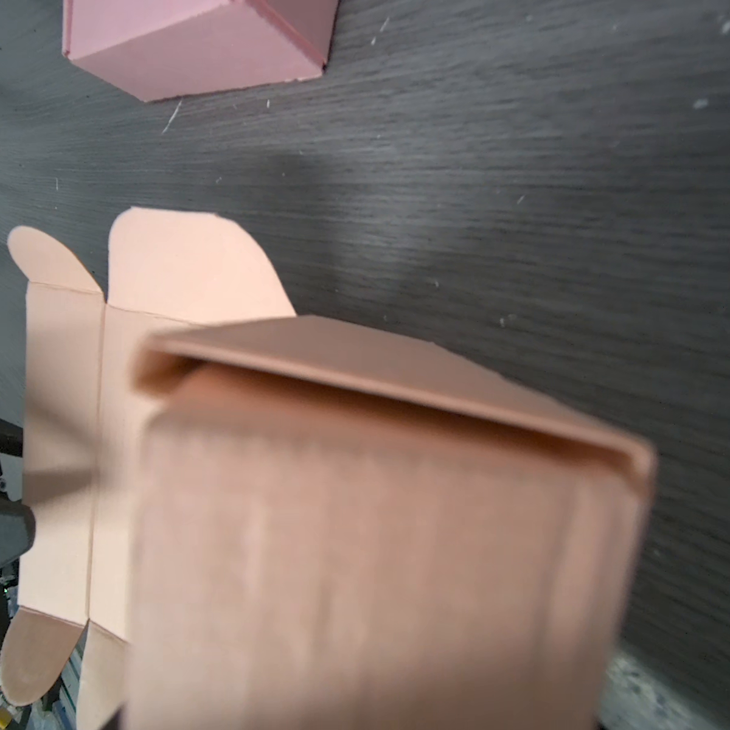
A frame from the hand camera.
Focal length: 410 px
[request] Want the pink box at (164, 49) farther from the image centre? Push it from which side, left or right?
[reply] right
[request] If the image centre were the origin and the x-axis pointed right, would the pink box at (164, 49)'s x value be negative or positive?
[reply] negative
